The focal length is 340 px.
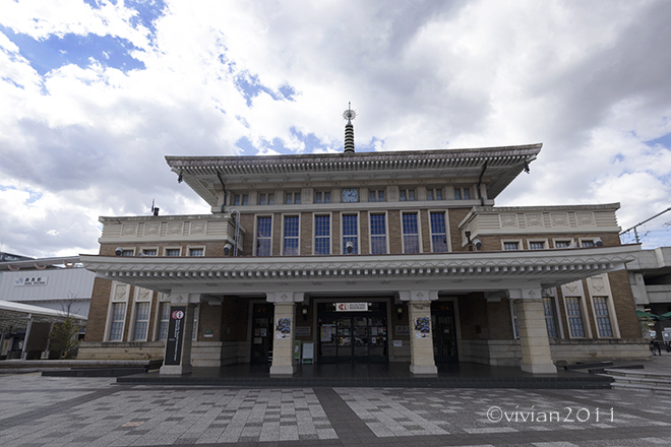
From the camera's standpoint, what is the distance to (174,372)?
14656mm

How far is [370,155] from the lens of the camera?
65.8ft

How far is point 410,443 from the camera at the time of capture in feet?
21.5

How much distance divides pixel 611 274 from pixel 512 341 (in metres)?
7.44

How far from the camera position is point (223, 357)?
1797 centimetres

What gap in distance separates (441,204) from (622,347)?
11.8 m

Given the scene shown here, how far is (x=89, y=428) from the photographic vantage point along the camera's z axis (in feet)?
24.7

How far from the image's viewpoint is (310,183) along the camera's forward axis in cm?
2127

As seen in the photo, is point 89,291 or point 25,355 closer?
point 25,355

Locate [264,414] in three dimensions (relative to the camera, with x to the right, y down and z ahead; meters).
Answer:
(-1.80, 4.88, 8.73)

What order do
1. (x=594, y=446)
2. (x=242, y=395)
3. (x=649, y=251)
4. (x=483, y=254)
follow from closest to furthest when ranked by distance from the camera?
(x=594, y=446), (x=242, y=395), (x=483, y=254), (x=649, y=251)

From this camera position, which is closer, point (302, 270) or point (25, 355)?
point (302, 270)

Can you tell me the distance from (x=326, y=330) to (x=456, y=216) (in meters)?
10.2

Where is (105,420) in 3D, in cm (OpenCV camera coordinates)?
(-550, 470, 820)

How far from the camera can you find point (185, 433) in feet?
23.6

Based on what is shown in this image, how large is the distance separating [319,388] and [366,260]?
5227mm

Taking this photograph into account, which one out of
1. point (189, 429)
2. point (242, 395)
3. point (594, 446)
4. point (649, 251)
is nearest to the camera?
point (594, 446)

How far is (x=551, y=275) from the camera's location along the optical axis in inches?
574

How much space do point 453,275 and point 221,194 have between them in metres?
14.5

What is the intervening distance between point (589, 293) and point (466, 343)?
23.5 feet

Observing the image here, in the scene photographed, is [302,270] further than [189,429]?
Yes

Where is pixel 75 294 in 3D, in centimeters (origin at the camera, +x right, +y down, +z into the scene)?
(-3062, 833, 4047)

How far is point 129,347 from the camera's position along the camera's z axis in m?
18.8
